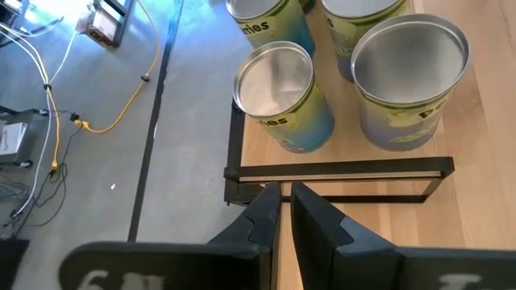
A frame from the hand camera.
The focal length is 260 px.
Suppose this picture is shown in a mirrored, selfie-style preview. Does the mid-table can at pixel x=353, y=15 appear on the left or right side of the blue-labelled can at pixel x=271, y=21?

Left

For someone standing across from the camera and looking straight back at it, is the mid-table can at pixel x=353, y=15 to the left or right of the blue-labelled can at pixel x=271, y=21?

Left

